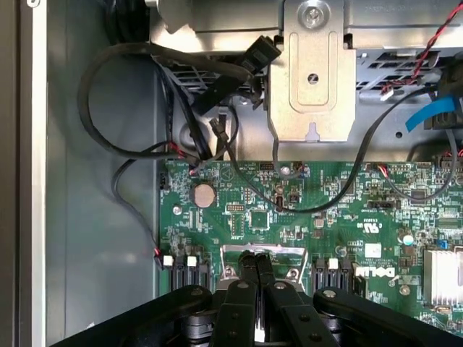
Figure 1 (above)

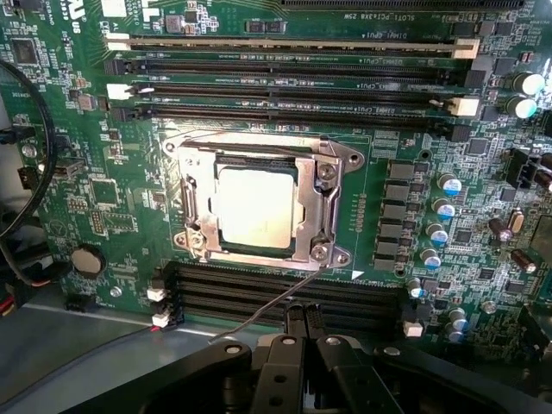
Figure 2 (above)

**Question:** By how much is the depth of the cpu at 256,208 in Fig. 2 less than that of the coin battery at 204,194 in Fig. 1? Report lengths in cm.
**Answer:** 7.1

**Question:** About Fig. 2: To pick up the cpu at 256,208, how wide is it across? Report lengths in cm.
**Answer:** 4.4

